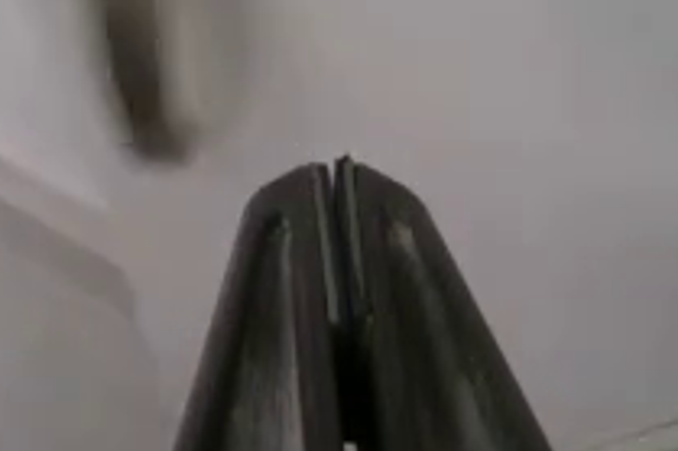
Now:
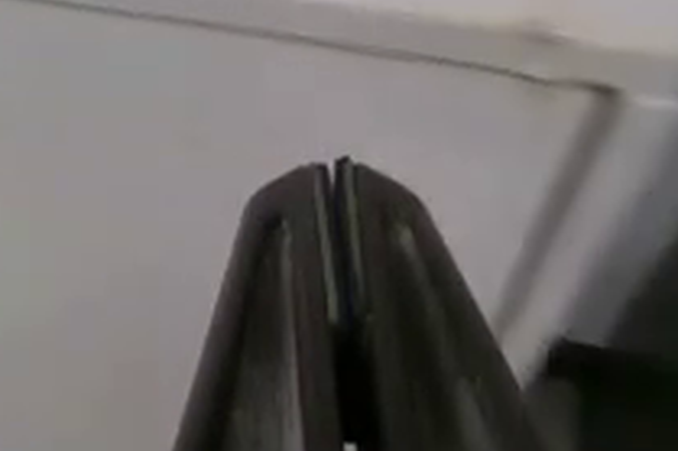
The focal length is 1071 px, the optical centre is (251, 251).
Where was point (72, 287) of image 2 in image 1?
out of view
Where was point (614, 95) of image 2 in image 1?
out of view
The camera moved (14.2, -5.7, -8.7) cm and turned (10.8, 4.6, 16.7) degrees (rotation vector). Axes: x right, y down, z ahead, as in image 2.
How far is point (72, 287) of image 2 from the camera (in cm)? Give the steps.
In image 1: out of view, so can't triangulate
Estimated depth ≈ 36.3 cm
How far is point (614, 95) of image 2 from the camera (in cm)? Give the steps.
In image 1: out of view, so can't triangulate
Estimated depth ≈ 21.0 cm
